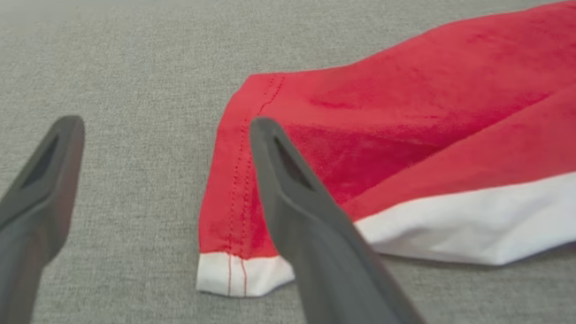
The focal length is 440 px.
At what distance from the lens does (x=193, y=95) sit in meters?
0.251

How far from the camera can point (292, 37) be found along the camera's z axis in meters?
0.297

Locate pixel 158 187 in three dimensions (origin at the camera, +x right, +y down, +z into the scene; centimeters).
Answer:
(-6.0, 1.2, 20.1)

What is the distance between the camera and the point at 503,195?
179 millimetres

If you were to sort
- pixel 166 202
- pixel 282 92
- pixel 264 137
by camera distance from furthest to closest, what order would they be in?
pixel 282 92 > pixel 166 202 > pixel 264 137

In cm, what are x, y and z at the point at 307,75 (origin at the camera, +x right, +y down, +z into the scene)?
(1.0, -4.4, 22.3)

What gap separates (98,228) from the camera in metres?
0.184

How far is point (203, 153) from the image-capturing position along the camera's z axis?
0.709 feet

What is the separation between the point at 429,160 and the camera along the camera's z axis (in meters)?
0.192

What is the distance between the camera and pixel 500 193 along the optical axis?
7.04 inches

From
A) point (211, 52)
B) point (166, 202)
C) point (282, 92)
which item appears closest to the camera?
point (166, 202)

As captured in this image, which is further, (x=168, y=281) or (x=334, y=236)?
(x=168, y=281)

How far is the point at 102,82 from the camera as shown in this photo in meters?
0.260

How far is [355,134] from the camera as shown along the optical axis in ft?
0.645

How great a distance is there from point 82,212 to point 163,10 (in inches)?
8.82

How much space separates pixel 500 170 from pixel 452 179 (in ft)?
0.056

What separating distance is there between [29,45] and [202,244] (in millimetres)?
255

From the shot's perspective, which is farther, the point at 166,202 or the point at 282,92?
the point at 282,92

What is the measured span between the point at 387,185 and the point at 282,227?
110mm

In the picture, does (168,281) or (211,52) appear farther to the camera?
(211,52)

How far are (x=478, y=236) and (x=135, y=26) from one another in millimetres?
274

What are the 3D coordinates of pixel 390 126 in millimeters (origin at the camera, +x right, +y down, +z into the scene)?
(42, -16, 198)

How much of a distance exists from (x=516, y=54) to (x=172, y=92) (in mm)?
172
